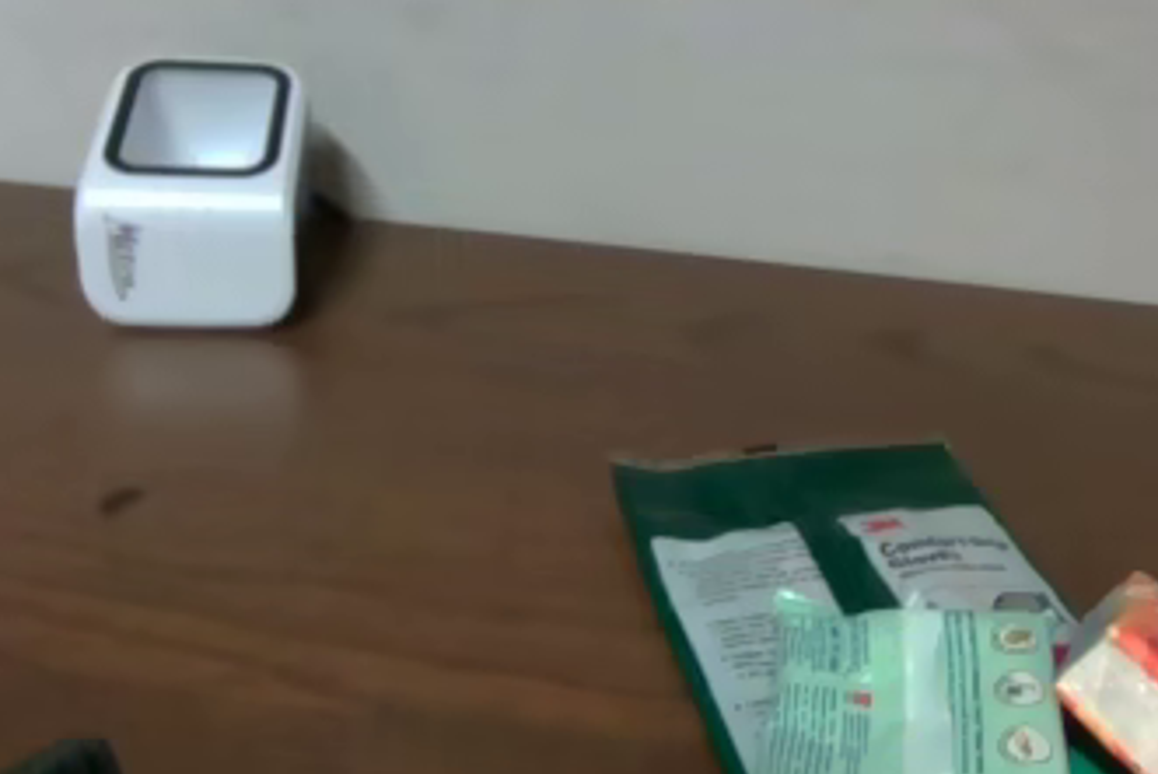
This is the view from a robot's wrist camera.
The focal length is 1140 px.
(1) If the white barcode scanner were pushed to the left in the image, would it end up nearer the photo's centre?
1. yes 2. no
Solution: 2
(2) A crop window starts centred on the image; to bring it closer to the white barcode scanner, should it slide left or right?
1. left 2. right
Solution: 1
